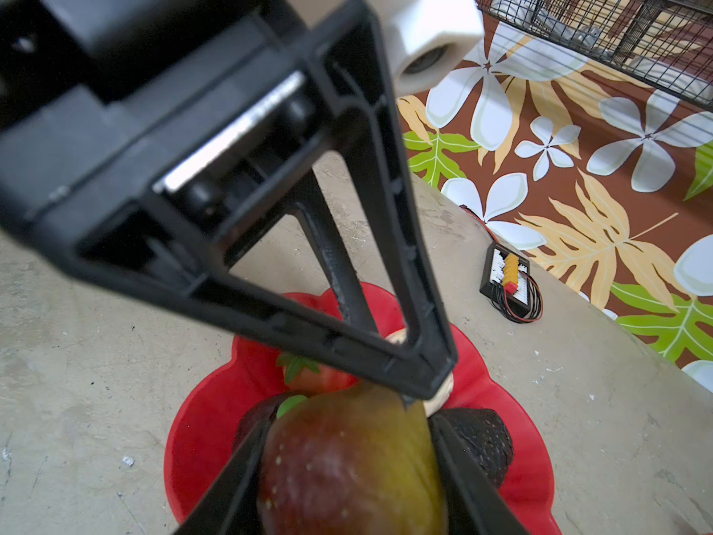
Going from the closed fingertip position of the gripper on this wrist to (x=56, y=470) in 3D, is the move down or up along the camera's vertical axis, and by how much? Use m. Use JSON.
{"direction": "down", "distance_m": 0.059}

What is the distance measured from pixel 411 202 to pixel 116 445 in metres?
0.23

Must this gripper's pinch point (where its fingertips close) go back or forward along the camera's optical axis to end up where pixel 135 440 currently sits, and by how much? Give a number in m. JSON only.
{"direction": "forward", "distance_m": 0.095}

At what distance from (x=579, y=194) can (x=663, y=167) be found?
0.10 m

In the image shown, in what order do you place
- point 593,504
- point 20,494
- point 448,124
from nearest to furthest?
point 20,494 < point 593,504 < point 448,124

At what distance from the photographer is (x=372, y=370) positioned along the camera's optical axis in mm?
69

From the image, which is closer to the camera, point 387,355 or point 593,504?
point 387,355

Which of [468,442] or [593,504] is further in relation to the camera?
[593,504]

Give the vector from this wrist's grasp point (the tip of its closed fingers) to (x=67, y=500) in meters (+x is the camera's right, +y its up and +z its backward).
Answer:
(-0.156, -0.071, -0.067)

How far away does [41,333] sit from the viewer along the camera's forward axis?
210 millimetres

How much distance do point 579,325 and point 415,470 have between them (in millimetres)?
524

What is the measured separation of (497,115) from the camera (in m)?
0.58

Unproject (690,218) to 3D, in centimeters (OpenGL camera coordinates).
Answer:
(49.7, 6.9, -46.5)

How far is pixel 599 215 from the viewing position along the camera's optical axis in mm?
530

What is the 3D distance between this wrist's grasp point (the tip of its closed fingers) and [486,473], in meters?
0.16

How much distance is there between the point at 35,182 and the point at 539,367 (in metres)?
0.45

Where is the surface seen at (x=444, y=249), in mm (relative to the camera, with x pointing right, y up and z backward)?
(140, 26, -488)

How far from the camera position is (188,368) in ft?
0.76

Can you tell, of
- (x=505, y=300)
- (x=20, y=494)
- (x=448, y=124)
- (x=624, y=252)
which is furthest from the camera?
(x=448, y=124)

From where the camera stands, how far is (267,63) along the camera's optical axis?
48 mm

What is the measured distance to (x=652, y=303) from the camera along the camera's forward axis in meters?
0.52

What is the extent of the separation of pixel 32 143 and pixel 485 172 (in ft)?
2.24

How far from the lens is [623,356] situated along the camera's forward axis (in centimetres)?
45.8

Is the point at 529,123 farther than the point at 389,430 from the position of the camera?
Yes

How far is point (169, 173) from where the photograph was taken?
43 millimetres

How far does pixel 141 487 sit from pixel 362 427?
18.8 centimetres

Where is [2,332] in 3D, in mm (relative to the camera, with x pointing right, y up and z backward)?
(-249, -43, -202)
